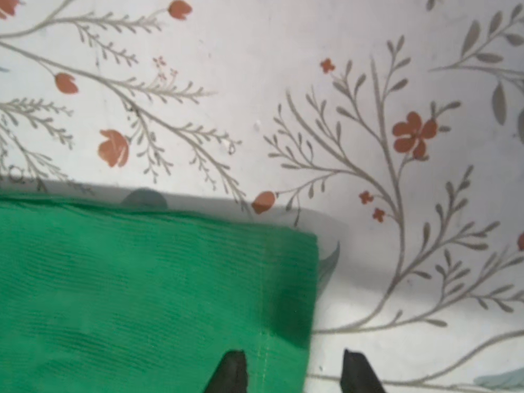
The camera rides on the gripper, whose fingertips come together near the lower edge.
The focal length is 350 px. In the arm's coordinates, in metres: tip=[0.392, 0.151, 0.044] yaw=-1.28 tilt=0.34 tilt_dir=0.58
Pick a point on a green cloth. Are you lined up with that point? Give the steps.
Green cloth: pixel (15, 334)
Where the gripper would land: (299, 316)
Offset right in the picture ≈ -0.106 m
Offset up in the picture ≈ -0.011 m
Picture right, in the arm's axes = (cos(yaw), sin(yaw)) = (cos(-1.28), sin(-1.28)) = (0.287, -0.958)
Picture up, in the arm's axes = (-sin(yaw), cos(yaw)) = (0.958, 0.287)
Move = offset right · picture right + offset up · picture up = -0.106 · (0.287, -0.958) + (-0.011) · (0.958, 0.287) = (-0.041, 0.098) m
New position = tip + move = (0.392, 0.151) + (-0.041, 0.098) = (0.351, 0.249) m
Length of the move = √((-0.041)² + 0.098²) = 0.106 m
Lined up (within 0.02 m)? 0.106 ≥ 0.02, so no
